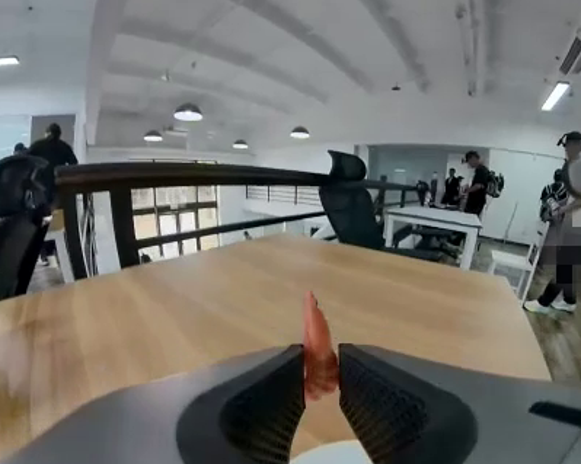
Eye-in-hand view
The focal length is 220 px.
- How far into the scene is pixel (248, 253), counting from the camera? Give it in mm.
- Roughly 627 millimetres.
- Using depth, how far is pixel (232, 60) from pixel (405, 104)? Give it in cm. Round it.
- Roughly 414 centimetres.
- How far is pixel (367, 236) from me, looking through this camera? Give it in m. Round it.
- Roughly 1.19 metres.
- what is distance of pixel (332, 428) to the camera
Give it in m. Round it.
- Roughly 0.15 metres.
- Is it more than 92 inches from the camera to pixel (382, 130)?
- Yep.
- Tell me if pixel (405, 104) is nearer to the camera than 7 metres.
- Yep.
